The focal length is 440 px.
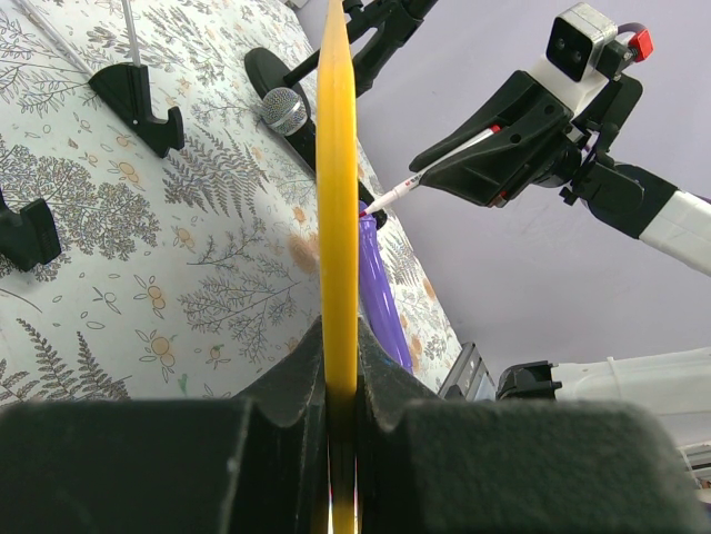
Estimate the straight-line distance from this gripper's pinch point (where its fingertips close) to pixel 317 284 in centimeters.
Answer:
31.0

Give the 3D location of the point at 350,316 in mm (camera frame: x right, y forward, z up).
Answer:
(1, 81, -8)

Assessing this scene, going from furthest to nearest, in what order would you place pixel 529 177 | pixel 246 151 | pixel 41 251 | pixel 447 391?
pixel 447 391, pixel 246 151, pixel 529 177, pixel 41 251

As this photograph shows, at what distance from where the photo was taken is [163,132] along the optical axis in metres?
0.327

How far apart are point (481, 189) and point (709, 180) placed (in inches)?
19.77

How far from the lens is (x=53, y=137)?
0.269m

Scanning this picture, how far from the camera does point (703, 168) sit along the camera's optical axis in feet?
2.096

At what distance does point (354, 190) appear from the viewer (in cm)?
7.1

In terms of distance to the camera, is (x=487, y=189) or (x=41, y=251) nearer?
(x=41, y=251)

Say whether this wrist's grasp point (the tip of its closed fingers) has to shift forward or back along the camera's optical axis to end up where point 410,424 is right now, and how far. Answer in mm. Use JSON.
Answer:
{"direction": "back", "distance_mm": 111}

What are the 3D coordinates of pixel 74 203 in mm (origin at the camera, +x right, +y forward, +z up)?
(-165, 262, 41)

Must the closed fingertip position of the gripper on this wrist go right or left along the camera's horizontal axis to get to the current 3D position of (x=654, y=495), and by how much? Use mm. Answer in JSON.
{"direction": "right", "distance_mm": 22}

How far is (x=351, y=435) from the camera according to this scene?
3.66 inches

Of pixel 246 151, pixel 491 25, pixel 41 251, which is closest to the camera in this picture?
pixel 41 251

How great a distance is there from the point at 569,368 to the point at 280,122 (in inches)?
17.31

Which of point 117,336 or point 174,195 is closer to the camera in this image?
point 117,336

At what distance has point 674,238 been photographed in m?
0.405

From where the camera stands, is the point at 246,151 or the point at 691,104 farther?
the point at 691,104

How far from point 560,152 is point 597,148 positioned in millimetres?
79

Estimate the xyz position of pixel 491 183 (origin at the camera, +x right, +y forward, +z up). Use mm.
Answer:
(123, 368, 74)

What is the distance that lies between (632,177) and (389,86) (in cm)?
52.5

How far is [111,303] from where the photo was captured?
254mm

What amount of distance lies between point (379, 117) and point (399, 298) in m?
0.390

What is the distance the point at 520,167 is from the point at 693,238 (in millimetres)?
192

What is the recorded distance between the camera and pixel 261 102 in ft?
1.675

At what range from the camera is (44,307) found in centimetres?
22.2

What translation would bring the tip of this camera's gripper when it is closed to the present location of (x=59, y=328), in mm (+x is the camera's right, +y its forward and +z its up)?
(-147, 74, -12)
